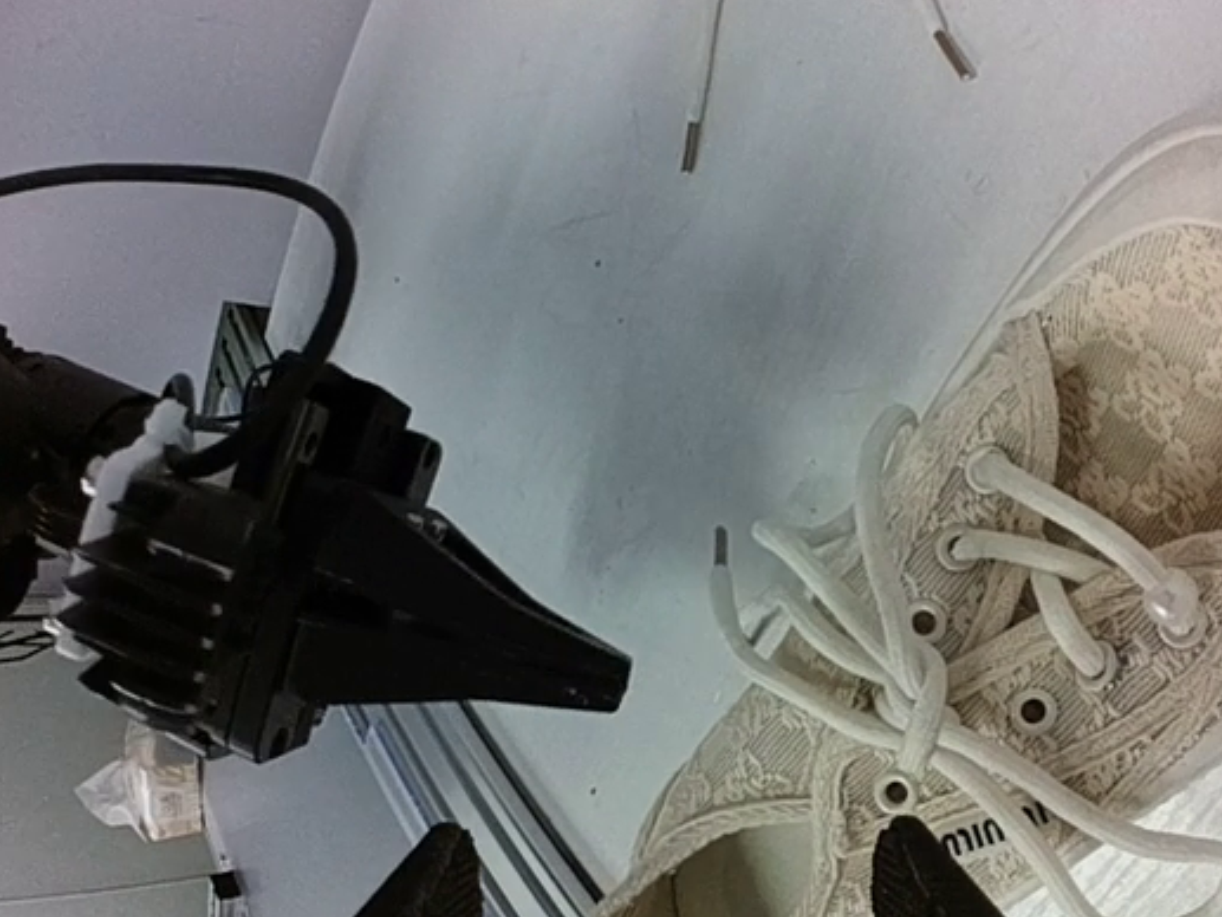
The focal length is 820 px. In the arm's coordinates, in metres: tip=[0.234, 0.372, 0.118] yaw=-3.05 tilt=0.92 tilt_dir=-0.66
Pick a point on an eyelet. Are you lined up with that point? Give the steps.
Eyelet: pixel (1034, 714)
Going straight down, the gripper lands at: (696, 853)
Error right in the picture ≈ 0.018 m
Error up in the picture ≈ 0.006 m
Picture right, in the arm's axes = (cos(yaw), sin(yaw)) = (cos(-3.05), sin(-3.05)) = (-0.996, -0.091)
Picture up, in the arm's axes = (-sin(yaw), cos(yaw)) = (0.091, -0.996)
Move = error right * picture right + error up * picture up = 0.018 * (-0.996, -0.091) + 0.006 * (0.091, -0.996) = (-0.017, -0.008) m
Goal = tip + move = (0.234, 0.372) + (-0.017, -0.008) = (0.217, 0.364) m
Distance to move = sqrt((-0.017)^2 + (-0.008)^2) = 0.019 m
Lined up (within 0.02 m)? 0.019 < 0.02, so yes
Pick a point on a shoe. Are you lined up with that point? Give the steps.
Shoe: pixel (1086, 573)
Going straight down, the gripper lands at: (696, 853)
Error right in the picture ≈ 0.027 m
Error up in the picture ≈ 0.033 m
Picture right, in the arm's axes = (cos(yaw), sin(yaw)) = (cos(-3.05), sin(-3.05)) = (-0.996, -0.091)
Picture up, in the arm's axes = (-sin(yaw), cos(yaw)) = (0.091, -0.996)
Move = error right * picture right + error up * picture up = 0.027 * (-0.996, -0.091) + 0.033 * (0.091, -0.996) = (-0.024, -0.035) m
Goal = tip + move = (0.234, 0.372) + (-0.024, -0.035) = (0.210, 0.337) m
Distance to move = sqrt((-0.024)^2 + (-0.035)^2) = 0.042 m
Lined up (within 0.02 m)? 0.042 >= 0.02, so no
